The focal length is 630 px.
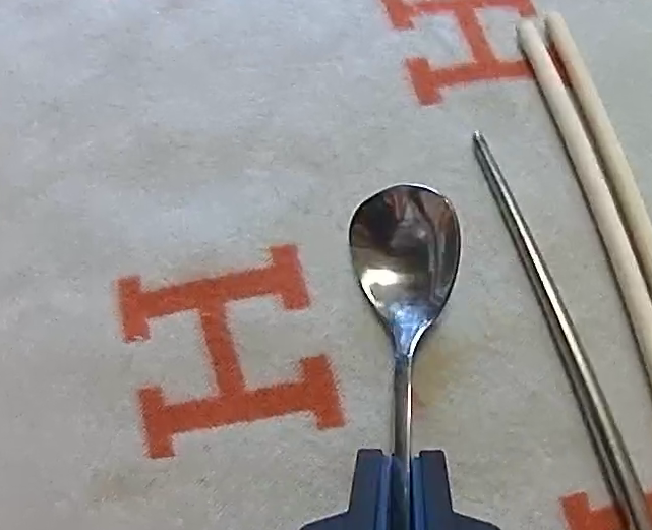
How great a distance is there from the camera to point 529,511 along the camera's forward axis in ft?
0.401

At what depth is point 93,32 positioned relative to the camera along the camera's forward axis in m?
0.182

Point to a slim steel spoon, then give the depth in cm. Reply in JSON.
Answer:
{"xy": [402, 259], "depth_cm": 13.9}

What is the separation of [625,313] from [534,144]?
50 millimetres

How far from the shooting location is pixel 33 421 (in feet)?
0.455

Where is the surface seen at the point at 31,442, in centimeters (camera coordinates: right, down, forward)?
(-7.3, 4.2, 13.7)

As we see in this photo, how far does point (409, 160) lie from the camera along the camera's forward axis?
0.155 m

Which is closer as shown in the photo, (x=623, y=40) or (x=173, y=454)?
(x=173, y=454)

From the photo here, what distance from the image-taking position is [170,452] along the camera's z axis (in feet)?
0.438

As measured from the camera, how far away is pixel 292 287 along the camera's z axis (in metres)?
0.145

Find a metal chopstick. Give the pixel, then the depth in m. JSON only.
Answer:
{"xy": [562, 331], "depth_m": 0.135}

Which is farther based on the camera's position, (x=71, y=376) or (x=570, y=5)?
(x=570, y=5)

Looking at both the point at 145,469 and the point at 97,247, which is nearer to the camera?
the point at 145,469

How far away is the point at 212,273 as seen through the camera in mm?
148

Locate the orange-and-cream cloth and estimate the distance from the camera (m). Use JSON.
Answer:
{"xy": [13, 290], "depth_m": 0.152}

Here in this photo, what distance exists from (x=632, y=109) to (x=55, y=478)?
0.179m

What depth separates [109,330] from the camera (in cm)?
14.5

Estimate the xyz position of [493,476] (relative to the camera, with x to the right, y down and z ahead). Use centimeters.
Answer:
(3.5, 4.5, 12.6)

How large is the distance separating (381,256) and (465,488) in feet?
0.178

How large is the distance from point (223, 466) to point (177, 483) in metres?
0.011
